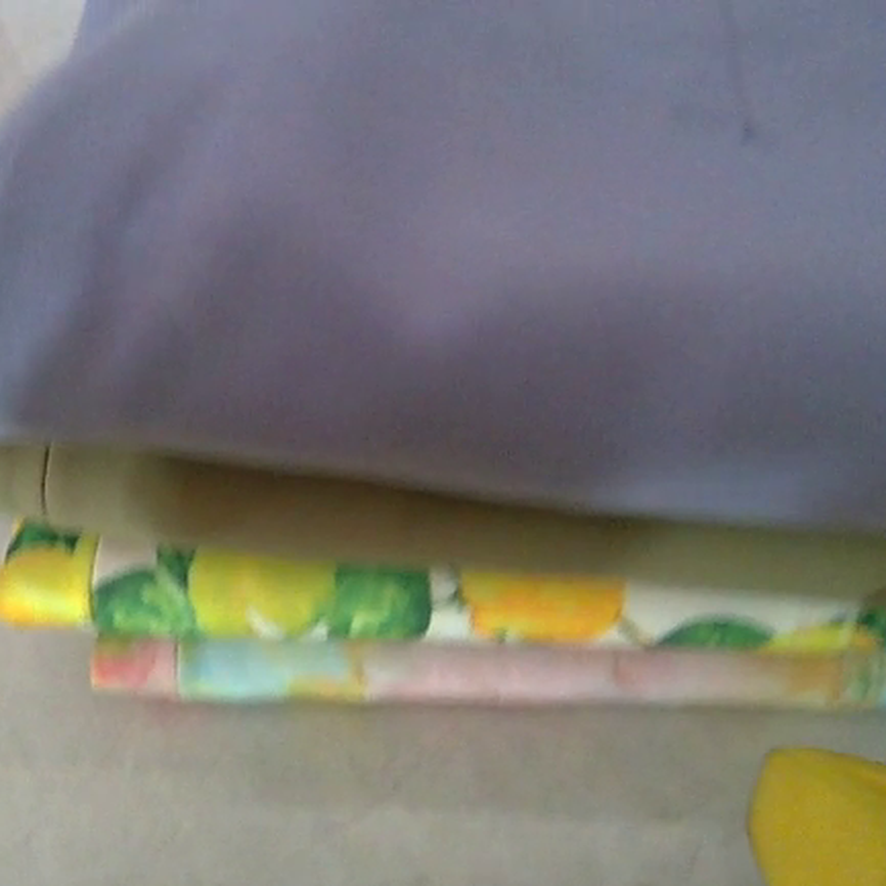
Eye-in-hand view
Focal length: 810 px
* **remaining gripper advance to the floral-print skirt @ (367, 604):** 0.03 m
